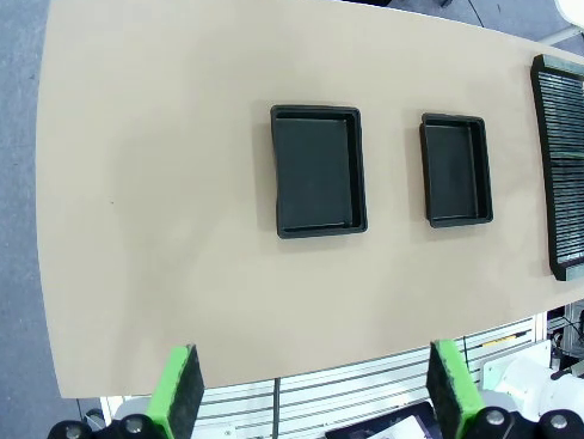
does the spot at pixel <383, 349> exceed 51 centimetres in distance from the camera
Answer: yes
Along the viewing direction, how far away is the spot at pixel <295, 250>? Answer in a sentence.
Answer: The camera sees the spot at pixel <295, 250> at a depth of 63.4 centimetres.
From the camera, how far is the spot at pixel <221, 372>? Answer in a sentence.
Answer: The depth of the spot at pixel <221, 372> is 59.9 centimetres.
What distance is the spot at pixel <526, 154> from the camera at? Answer in a sentence.
Answer: The scene depth at the spot at pixel <526, 154> is 77.8 centimetres.
The spot at pixel <184, 306>: more than 100 centimetres from the lens or not?
Answer: no
Checking: how far is the spot at pixel <153, 300> from my camera right now? Answer in a sentence.
Answer: As far as I can tell, the spot at pixel <153, 300> is 57.3 centimetres from the camera.
